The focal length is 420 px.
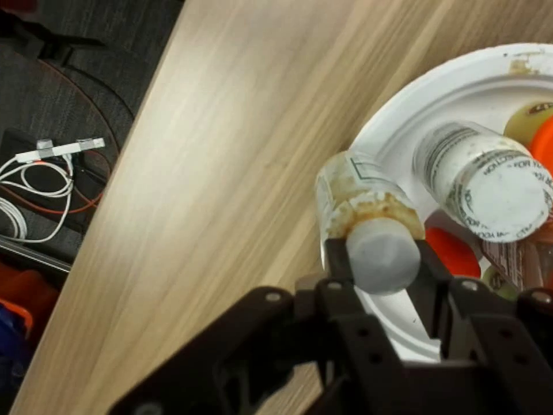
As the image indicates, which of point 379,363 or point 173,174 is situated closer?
point 379,363

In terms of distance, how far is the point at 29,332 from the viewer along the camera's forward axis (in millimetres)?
1243

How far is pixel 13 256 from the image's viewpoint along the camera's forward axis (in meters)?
1.44

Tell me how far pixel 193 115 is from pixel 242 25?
59mm

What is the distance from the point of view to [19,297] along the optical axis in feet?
4.18

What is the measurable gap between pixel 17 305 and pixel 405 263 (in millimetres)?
1336

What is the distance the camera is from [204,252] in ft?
0.95

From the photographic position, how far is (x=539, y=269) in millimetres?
182

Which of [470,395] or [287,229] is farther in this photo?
[287,229]

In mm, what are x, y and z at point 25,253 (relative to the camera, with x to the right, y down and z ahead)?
(-822, 152, 1439)

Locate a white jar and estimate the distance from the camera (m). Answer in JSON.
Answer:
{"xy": [498, 189], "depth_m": 0.174}

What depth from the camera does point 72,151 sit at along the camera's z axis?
137.5 cm

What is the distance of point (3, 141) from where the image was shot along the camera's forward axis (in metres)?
1.41

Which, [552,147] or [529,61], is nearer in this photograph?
[552,147]

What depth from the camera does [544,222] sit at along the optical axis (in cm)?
19.3

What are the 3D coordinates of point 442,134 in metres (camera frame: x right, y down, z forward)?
(0.090, -0.040, 0.225)

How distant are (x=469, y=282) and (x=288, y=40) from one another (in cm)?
17.3

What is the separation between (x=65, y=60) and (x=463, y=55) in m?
0.38
